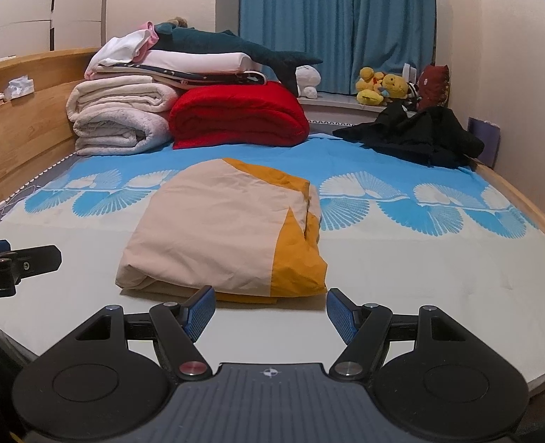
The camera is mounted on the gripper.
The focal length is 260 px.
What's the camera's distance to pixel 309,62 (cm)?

The distance between the lens and pixel 309,62 is 102.6 cm.

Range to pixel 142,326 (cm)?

Pixel 142,326 has a depth from the camera of 7.9 cm.

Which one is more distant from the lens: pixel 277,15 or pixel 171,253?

Given pixel 277,15 and pixel 171,253, the farther one from the lens is pixel 277,15.

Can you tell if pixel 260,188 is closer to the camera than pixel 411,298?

No.

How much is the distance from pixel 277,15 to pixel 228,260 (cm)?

Measured point to point, pixel 277,15 and pixel 228,260 are 217.1 cm apart.

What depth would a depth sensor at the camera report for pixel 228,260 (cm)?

From the viewpoint of this photo, pixel 228,260 is 36.3 cm away.

